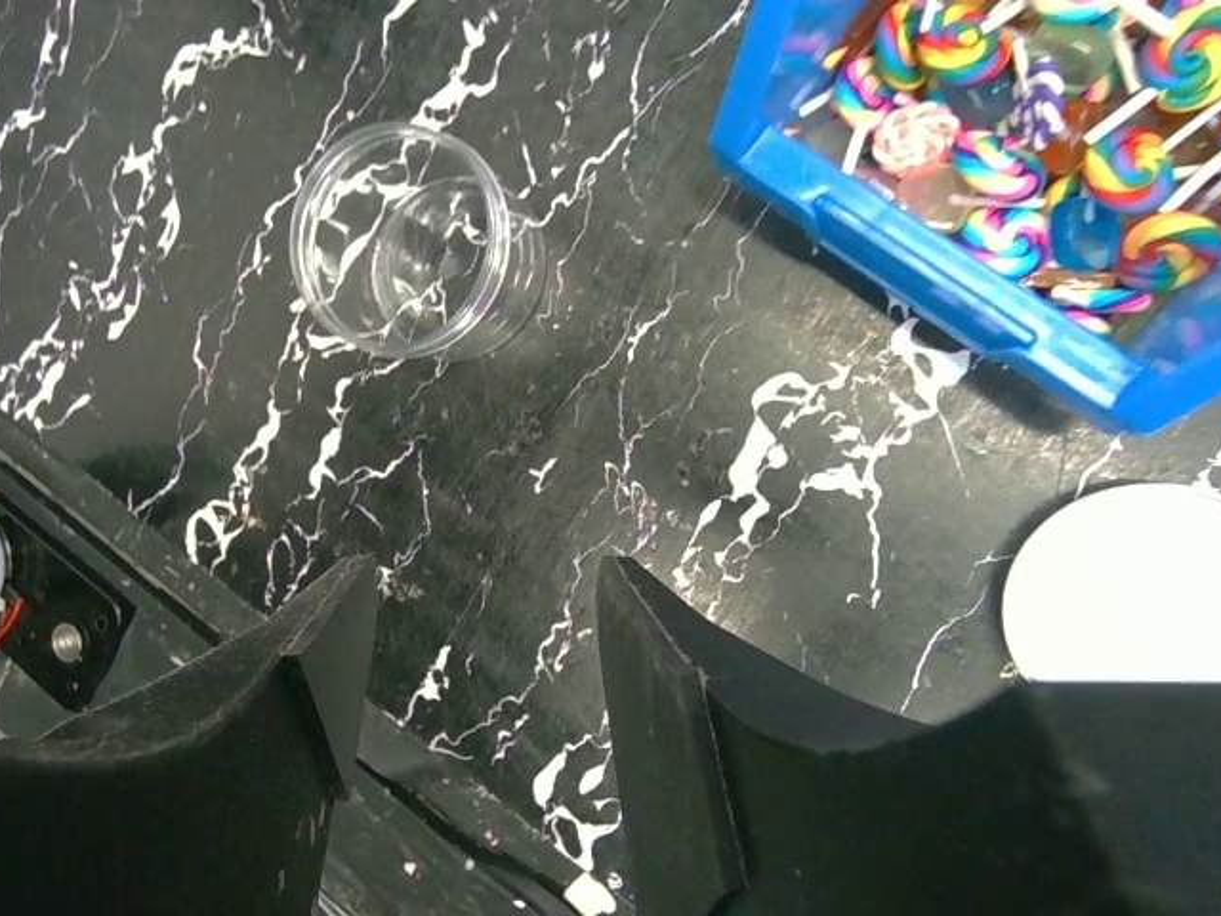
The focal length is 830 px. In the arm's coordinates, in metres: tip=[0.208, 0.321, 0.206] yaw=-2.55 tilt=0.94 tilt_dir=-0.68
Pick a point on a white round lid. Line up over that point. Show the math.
White round lid: pixel (1153, 586)
Spot straight below the gripper: (665, 517)
Offset right in the image: about 0.158 m
Offset up in the image: about -0.021 m
Image right, in the arm's axes = (cos(yaw), sin(yaw)) = (cos(-2.55), sin(-2.55)) = (-0.830, -0.558)
Image up, in the arm's axes = (-sin(yaw), cos(yaw)) = (0.558, -0.830)
Move = offset right * image right + offset up * image up = 0.158 * (-0.830, -0.558) + (-0.021) * (0.558, -0.830) = (-0.143, -0.071) m
Goal = tip + move = (0.208, 0.321) + (-0.143, -0.071) = (0.065, 0.250) m
Distance to move = sqrt((-0.143)^2 + (-0.071)^2) = 0.160 m
Lined up to begin with (within 0.02 m)? 0.160 >= 0.02, so no
